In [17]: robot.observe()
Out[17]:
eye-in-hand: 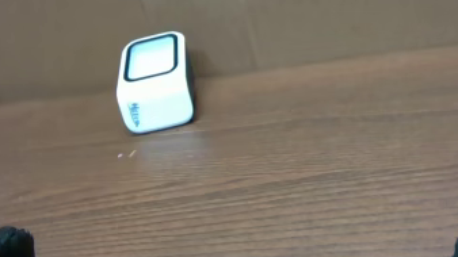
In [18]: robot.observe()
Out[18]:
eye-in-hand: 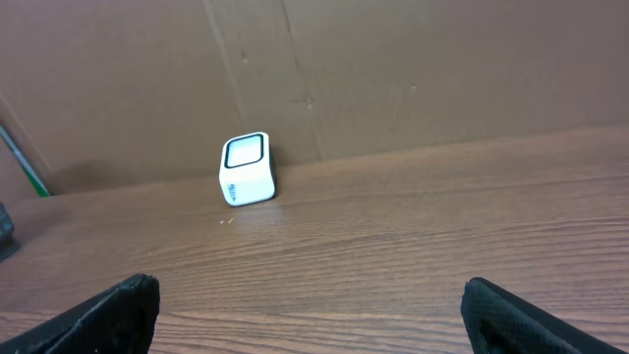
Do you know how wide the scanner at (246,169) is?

approx. 9.1 cm

